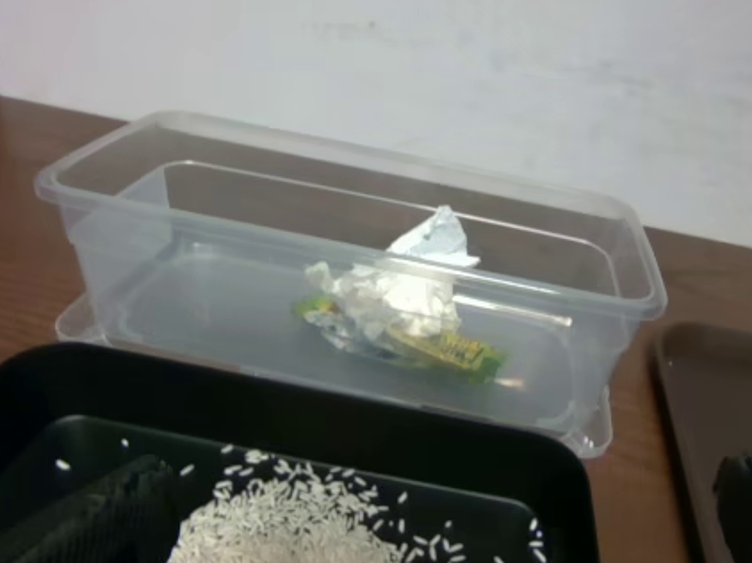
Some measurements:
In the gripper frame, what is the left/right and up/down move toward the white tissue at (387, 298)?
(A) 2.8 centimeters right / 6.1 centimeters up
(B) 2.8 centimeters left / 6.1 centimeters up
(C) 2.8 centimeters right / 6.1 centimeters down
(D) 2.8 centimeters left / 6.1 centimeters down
D
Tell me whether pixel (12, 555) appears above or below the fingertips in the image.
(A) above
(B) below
B
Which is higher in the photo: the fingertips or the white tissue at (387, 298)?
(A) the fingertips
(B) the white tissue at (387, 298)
B
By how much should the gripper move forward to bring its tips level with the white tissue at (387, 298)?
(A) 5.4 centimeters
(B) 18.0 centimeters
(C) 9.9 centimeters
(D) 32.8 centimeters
B
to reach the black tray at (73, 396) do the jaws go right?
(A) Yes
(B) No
B
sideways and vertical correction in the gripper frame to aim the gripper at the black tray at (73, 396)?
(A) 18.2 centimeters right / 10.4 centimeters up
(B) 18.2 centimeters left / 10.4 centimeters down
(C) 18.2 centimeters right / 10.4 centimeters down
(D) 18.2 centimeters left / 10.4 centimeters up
B
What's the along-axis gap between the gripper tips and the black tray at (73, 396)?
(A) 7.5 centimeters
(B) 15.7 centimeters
B
